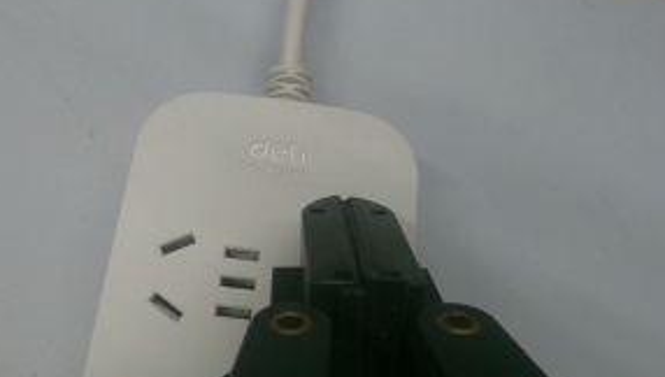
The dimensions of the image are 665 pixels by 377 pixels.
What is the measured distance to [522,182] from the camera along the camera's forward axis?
0.17 metres

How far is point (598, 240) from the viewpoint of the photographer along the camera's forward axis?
162 millimetres

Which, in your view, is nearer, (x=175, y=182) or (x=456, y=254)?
(x=175, y=182)

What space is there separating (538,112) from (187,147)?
4.70 inches

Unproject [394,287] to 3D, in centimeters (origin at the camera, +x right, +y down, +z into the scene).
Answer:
(0.9, 1.4, 7.4)

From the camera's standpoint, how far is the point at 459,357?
6.4 cm

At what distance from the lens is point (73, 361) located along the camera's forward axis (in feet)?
0.41

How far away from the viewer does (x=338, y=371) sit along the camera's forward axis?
2.96 inches

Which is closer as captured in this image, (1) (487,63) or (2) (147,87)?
(2) (147,87)

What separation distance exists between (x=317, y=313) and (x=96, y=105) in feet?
0.38

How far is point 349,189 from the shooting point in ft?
0.40

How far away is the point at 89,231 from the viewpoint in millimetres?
137

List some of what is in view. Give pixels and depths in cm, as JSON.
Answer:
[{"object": "power strip", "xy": [261, 164], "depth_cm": 11.9}]

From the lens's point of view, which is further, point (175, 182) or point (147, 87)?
point (147, 87)

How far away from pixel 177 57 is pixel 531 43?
0.12m

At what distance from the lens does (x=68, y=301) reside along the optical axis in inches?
5.09

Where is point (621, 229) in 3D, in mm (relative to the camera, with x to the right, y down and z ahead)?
(90, 13, 165)

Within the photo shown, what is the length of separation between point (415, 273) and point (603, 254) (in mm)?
110
